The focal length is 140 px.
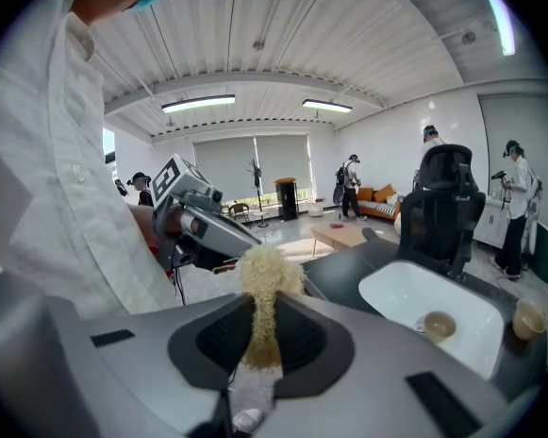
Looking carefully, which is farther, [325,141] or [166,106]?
[325,141]

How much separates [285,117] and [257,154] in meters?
1.27

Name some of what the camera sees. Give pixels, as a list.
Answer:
- bowl [440, 326]
- basin [406, 296]
- black office chair [440, 210]

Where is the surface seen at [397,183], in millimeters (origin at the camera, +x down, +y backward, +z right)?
(-838, -2729, 2904)

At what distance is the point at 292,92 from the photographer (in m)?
2.23

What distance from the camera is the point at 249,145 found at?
3568 millimetres

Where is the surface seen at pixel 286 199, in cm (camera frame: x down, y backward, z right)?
(-51.9, -379.9, 33.1)

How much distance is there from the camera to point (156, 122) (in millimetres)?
2175

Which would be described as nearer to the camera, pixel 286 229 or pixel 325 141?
pixel 286 229

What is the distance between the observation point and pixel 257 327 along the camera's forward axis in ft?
0.31

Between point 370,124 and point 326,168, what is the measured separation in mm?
1783

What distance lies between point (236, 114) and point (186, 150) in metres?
1.54

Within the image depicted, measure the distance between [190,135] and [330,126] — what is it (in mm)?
4137

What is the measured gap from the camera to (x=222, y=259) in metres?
0.20

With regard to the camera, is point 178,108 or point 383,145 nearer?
point 178,108

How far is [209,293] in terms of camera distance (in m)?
1.38

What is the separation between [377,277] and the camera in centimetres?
34.8

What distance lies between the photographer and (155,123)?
219.3 cm
